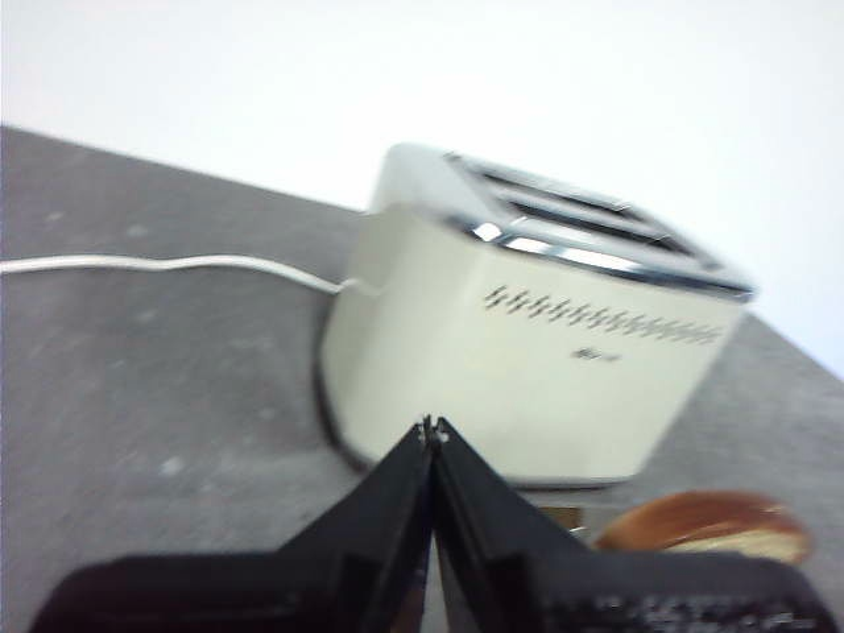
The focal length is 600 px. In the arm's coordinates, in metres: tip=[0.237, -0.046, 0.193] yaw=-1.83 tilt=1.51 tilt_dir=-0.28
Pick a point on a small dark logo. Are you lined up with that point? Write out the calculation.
Small dark logo: pixel (591, 354)
Spot straight below the gripper: below the picture
Error right in the picture ≈ 0.115 m
Error up in the picture ≈ 0.195 m
Picture right, in the arm's axes = (cos(yaw), sin(yaw)) = (cos(-1.83), sin(-1.83)) = (-0.256, -0.967)
Picture up, in the arm's axes = (-sin(yaw), cos(yaw)) = (0.967, -0.256)
Move = error right × picture right + error up × picture up = 0.115 × (-0.256, -0.967) + 0.195 × (0.967, -0.256) = (0.159, -0.161) m
Target = tip + move = (0.237, -0.046) + (0.159, -0.161) = (0.396, -0.207) m
Distance to move = √(0.159² + (-0.161)²) = 0.226 m
Lined up (within 0.02 m)? 0.226 ≥ 0.02, so no
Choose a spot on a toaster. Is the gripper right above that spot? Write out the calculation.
Toaster: pixel (529, 358)
Spot straight below the gripper: below the picture
Error right in the picture ≈ 0.078 m
Error up in the picture ≈ 0.183 m
Picture right, in the arm's axes = (cos(yaw), sin(yaw)) = (cos(-1.83), sin(-1.83)) = (-0.256, -0.967)
Picture up, in the arm's axes = (-sin(yaw), cos(yaw)) = (0.967, -0.256)
Move = error right × picture right + error up × picture up = 0.078 × (-0.256, -0.967) + 0.183 × (0.967, -0.256) = (0.157, -0.122) m
Target = tip + move = (0.237, -0.046) + (0.157, -0.122) = (0.394, -0.168) m
Distance to move = √(0.157² + (-0.122)²) = 0.199 m
Lined up (within 0.02 m)? 0.199 ≥ 0.02, so no
